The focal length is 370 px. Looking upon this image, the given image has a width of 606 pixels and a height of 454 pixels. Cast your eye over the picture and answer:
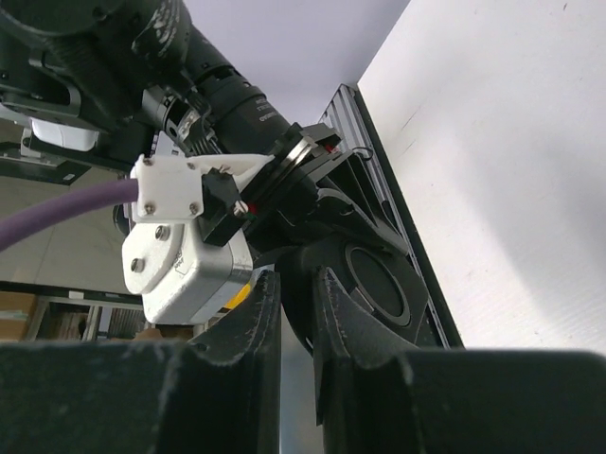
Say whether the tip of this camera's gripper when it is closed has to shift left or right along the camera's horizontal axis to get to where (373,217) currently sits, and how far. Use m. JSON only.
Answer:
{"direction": "right", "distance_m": 0.045}

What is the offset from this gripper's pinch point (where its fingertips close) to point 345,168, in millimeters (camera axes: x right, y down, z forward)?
(27, -56, 83)

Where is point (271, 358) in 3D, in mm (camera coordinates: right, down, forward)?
(-7, 26, 74)

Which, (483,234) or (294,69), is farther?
(294,69)

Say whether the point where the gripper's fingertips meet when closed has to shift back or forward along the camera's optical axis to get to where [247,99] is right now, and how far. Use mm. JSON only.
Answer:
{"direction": "forward", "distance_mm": 55}

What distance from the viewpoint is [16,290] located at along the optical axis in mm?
2252

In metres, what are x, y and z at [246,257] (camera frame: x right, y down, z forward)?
(-0.022, 0.010, 0.139)

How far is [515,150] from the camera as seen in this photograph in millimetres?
384

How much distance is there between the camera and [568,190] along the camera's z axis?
0.329 m

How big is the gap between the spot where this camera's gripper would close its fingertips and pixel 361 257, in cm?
7.6

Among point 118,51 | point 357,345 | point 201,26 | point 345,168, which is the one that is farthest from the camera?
point 201,26

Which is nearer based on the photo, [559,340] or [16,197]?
[559,340]

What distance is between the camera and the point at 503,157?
0.397 metres

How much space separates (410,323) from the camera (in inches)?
7.97

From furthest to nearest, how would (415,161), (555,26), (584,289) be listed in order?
(415,161), (555,26), (584,289)

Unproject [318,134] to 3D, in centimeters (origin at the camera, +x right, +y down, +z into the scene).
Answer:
(0.8, -5.4, 21.0)

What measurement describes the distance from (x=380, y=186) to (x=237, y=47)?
1.252ft

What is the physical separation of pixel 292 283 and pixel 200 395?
0.388 ft

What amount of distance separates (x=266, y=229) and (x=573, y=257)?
279 mm

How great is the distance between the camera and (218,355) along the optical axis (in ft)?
0.204

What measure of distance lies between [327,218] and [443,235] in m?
0.296

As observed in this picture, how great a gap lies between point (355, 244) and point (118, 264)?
8.778ft

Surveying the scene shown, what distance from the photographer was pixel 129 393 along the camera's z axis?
0.101 feet

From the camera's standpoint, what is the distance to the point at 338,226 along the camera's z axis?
21.1cm

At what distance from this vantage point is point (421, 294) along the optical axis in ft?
0.767

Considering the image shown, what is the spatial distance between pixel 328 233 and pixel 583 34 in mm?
338

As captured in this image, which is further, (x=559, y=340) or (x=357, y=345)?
(x=559, y=340)
